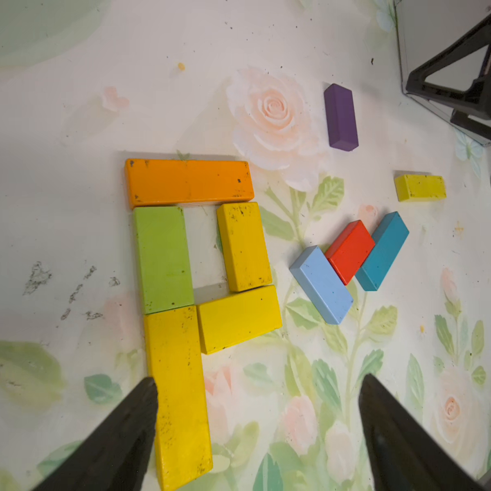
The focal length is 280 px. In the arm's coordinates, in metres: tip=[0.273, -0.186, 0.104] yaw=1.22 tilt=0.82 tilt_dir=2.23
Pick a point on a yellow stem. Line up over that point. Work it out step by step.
Yellow stem: pixel (177, 395)
Where the gripper would land: (192, 352)
Error right in the image ≈ -0.007 m
Error up in the image ≈ -0.022 m
Image right, in the arm's axes = (cos(yaw), sin(yaw)) = (cos(1.22), sin(1.22)) = (0.344, 0.939)
Image up, in the arm's axes = (-sin(yaw), cos(yaw)) = (-0.939, 0.344)
Move = error right * image right + error up * image up = -0.007 * (0.344, 0.939) + (-0.022) * (-0.939, 0.344) = (0.018, -0.014) m
Goal = tip + move = (0.273, -0.186) + (0.018, -0.014) = (0.291, -0.200) m
Distance to move = sqrt(0.018^2 + (-0.014)^2) = 0.023 m
Lined up before the move (within 0.02 m)? 0.023 >= 0.02, so no
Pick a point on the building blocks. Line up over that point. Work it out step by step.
Building blocks: pixel (189, 183)
Where the gripper would land: (192, 352)
Error right in the image ≈ -0.005 m
Error up in the image ≈ 0.101 m
Image right, in the arm's axes = (cos(yaw), sin(yaw)) = (cos(1.22), sin(1.22)) = (0.344, 0.939)
Image up, in the arm's axes = (-sin(yaw), cos(yaw)) = (-0.939, 0.344)
Move = error right * image right + error up * image up = -0.005 * (0.344, 0.939) + 0.101 * (-0.939, 0.344) = (-0.097, 0.030) m
Goal = tip + move = (0.273, -0.186) + (-0.097, 0.030) = (0.176, -0.156) m
Distance to move = sqrt((-0.097)^2 + 0.030^2) = 0.102 m
Lined up before the move (within 0.02 m)? 0.102 >= 0.02, so no
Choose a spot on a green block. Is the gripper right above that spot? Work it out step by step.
Green block: pixel (162, 259)
Where the gripper would land: (192, 352)
Error right in the image ≈ -0.020 m
Error up in the image ≈ 0.052 m
Image right, in the arm's axes = (cos(yaw), sin(yaw)) = (cos(1.22), sin(1.22)) = (0.344, 0.939)
Image up, in the arm's axes = (-sin(yaw), cos(yaw)) = (-0.939, 0.344)
Move = error right * image right + error up * image up = -0.020 * (0.344, 0.939) + 0.052 * (-0.939, 0.344) = (-0.056, -0.001) m
Goal = tip + move = (0.273, -0.186) + (-0.056, -0.001) = (0.217, -0.187) m
Distance to move = sqrt((-0.056)^2 + (-0.001)^2) = 0.056 m
Lined up (within 0.02 m)? 0.056 >= 0.02, so no
